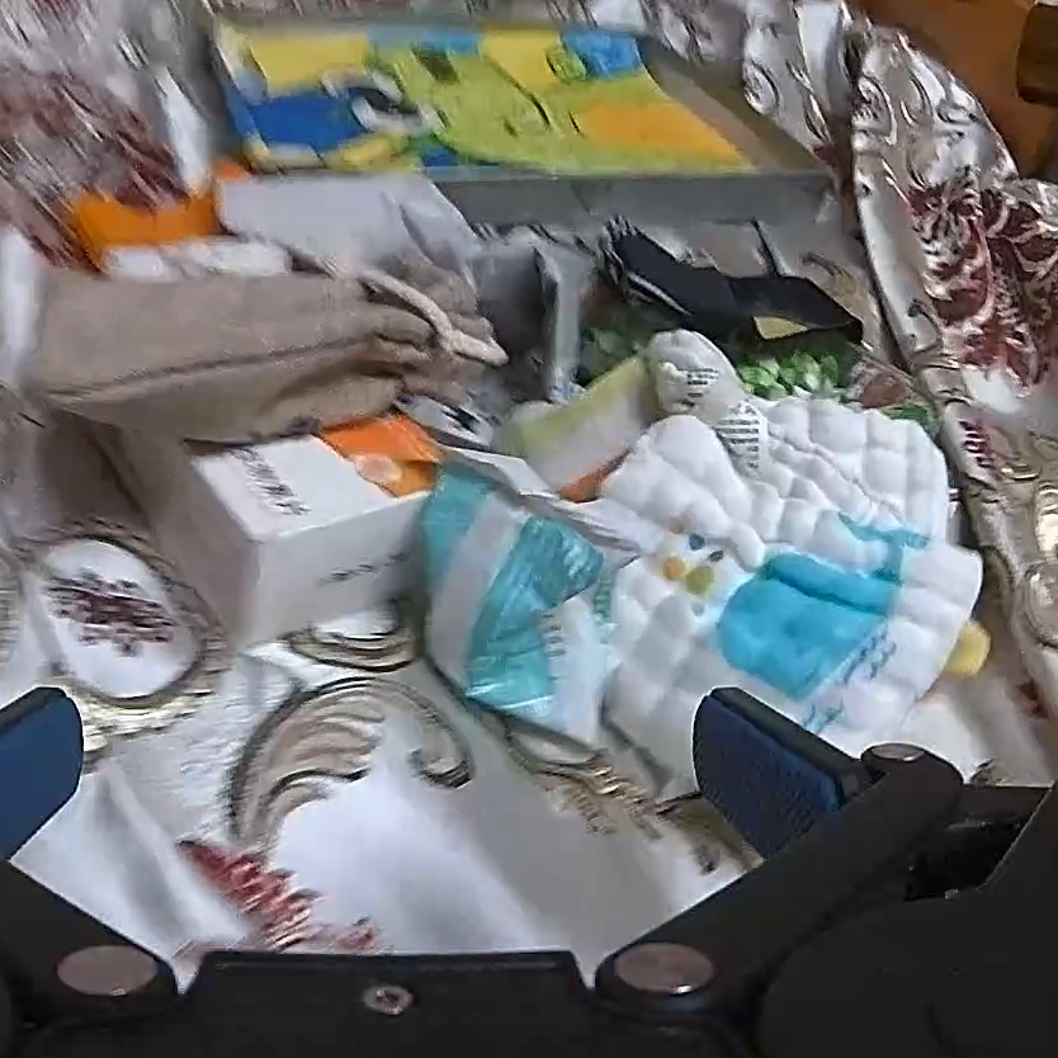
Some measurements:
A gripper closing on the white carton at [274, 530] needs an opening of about six centimetres.
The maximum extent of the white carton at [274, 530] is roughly eight centimetres.
